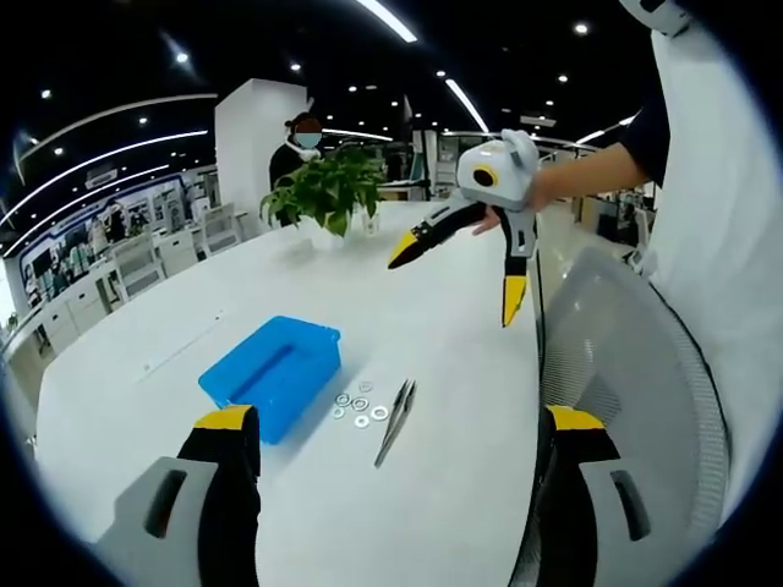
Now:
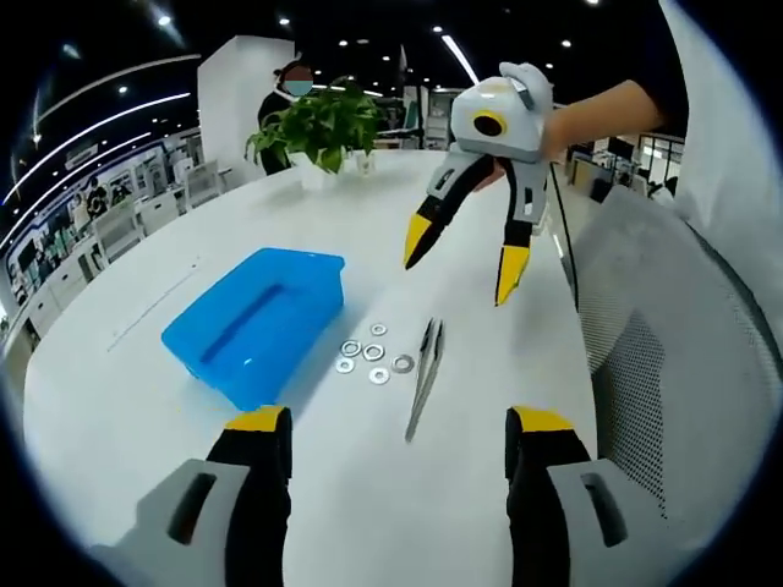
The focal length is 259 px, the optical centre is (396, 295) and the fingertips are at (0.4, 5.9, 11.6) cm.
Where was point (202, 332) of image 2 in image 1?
[231, 378]
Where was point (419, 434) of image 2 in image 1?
[384, 465]
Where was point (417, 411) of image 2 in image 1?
[385, 450]
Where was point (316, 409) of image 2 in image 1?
[314, 442]
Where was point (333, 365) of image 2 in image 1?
[329, 411]
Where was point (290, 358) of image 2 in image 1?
[298, 405]
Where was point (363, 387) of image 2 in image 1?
[350, 429]
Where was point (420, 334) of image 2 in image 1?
[395, 392]
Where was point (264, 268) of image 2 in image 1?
[279, 332]
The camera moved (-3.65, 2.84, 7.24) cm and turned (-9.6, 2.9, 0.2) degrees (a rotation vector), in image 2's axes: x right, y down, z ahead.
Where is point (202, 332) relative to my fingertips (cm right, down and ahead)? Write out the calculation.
Same point in image 1: (231, 378)
Lens distortion: too large to triangulate
Depth ≈ 20.4 cm
Right of the camera ≈ -19.5 cm
Down from the camera ≈ 3.7 cm
Offset = (right, down, depth) - fingertips = (-19.5, 3.7, 20.4) - (0.4, 5.9, 11.6) = (-19.9, -2.2, 8.8) cm
Between the fingers? no
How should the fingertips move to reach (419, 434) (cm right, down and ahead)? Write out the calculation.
Same point in image 1: (384, 465)
Lens distortion: too large to triangulate
Depth ≈ 15.8 cm
Right of the camera ≈ 1.5 cm
Down from the camera ≈ 9.5 cm
Offset = (right, down, depth) - fingertips = (1.5, 9.5, 15.8) - (0.4, 5.9, 11.6) = (1.1, 3.6, 4.2) cm
Between the fingers? no
